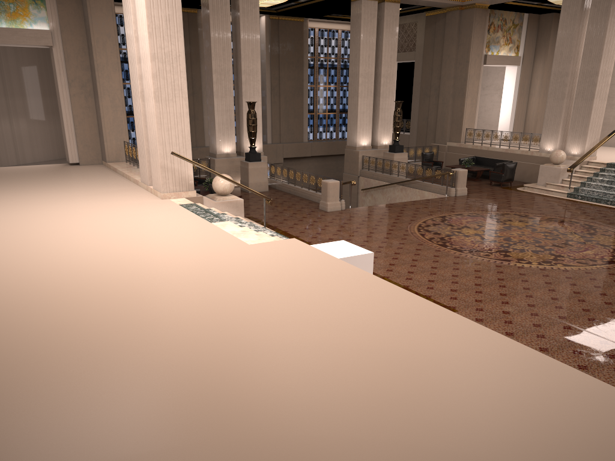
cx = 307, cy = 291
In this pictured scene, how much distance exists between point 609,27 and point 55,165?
1746 centimetres

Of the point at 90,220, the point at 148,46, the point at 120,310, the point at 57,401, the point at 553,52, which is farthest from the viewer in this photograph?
the point at 553,52

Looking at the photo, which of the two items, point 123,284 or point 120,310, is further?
point 123,284

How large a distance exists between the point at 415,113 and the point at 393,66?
446 cm

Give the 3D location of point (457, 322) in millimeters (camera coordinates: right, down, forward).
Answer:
(1475, 308, 5188)

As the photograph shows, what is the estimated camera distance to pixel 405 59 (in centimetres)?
2453

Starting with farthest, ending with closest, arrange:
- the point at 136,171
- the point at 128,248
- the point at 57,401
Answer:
the point at 136,171
the point at 128,248
the point at 57,401

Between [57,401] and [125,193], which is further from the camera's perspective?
[125,193]

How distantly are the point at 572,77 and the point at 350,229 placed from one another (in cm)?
1095

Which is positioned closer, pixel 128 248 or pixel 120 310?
pixel 120 310

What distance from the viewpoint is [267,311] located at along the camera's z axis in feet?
17.8

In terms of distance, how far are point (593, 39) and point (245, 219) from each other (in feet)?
43.5

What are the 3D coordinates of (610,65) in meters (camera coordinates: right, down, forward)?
(9.71, -7.23, 16.95)

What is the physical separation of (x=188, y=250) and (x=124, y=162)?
946cm

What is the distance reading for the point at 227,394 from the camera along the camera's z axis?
155 inches

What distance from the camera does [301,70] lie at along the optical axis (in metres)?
25.7

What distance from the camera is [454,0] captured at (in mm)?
20677

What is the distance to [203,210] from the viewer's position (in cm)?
1001

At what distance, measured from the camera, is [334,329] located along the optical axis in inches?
198

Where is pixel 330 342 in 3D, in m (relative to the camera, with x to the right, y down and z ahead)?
(0.21, 0.46, 4.76)

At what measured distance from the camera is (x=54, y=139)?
2186 centimetres

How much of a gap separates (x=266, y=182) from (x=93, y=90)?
226 inches

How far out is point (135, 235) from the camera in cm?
827
